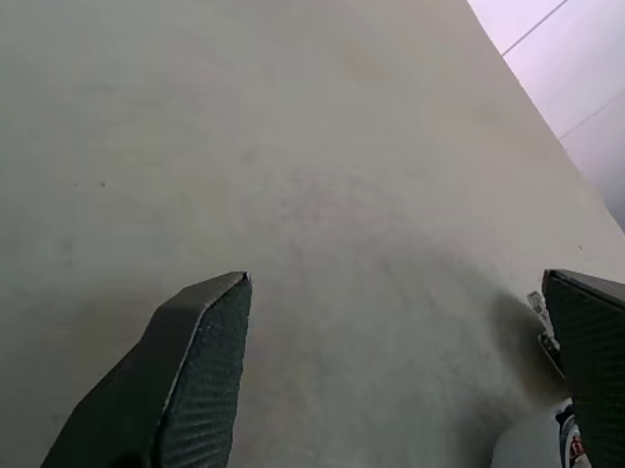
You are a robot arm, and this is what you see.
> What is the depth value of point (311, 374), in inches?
5.2 inches.
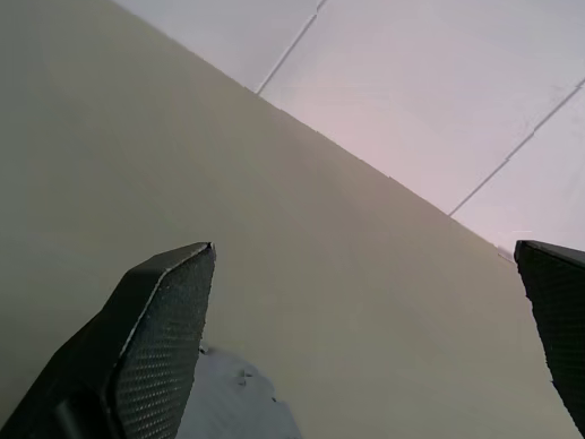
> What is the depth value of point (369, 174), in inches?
25.0 inches.
